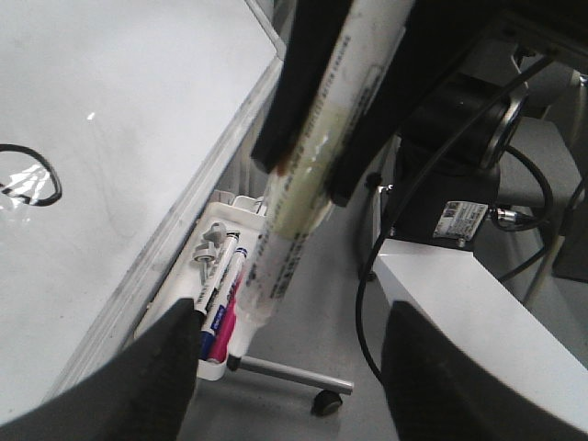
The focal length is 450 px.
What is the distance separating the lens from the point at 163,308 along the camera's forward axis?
0.451m

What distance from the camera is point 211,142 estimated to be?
382 millimetres

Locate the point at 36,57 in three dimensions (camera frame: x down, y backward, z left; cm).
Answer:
(-8.4, -26.6, 15.0)

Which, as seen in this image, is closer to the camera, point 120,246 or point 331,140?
point 331,140

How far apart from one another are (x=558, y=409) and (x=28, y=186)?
0.447m

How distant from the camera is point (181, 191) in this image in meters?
0.331

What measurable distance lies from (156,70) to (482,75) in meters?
0.273

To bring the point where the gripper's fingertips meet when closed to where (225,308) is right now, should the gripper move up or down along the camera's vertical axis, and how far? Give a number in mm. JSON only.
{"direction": "down", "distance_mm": 73}

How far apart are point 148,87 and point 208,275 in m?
0.218

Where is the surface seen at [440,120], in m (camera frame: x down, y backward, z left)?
(-0.071, -0.398, -0.128)

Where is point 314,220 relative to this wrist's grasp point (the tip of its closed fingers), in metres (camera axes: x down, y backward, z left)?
(-0.028, -0.019, -0.006)

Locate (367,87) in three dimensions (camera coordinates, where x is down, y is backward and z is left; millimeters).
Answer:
(-31, -124, -20)

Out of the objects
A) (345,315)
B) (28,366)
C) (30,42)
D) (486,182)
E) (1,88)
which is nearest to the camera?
(28,366)

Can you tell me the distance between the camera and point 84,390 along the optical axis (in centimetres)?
7.2

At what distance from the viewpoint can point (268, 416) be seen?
1126mm

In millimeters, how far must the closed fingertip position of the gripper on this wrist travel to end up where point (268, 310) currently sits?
30

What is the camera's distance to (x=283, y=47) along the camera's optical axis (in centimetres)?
55.9

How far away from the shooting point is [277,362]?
1.233 meters

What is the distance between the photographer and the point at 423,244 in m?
0.485

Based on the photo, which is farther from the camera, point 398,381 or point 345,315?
point 345,315

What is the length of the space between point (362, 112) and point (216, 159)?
26.3cm

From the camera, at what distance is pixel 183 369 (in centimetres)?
9.4

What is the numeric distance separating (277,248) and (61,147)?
18.3 cm

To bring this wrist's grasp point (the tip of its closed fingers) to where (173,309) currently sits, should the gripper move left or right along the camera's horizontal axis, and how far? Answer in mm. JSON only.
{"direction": "left", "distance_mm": 27}

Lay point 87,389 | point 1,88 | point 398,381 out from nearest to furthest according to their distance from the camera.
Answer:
point 87,389, point 398,381, point 1,88

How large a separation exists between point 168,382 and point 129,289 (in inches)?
7.57

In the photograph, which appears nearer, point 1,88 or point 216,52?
point 1,88
